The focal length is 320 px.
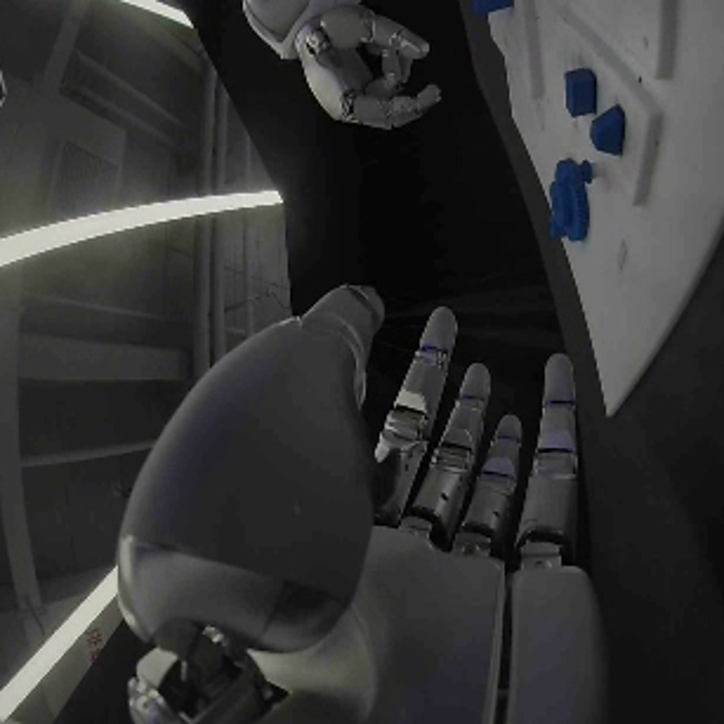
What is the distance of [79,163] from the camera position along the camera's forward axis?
1.550 meters

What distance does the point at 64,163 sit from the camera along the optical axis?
1.440m

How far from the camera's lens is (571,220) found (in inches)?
8.76

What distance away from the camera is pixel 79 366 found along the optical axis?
5.124 feet

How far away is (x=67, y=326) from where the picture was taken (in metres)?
1.571
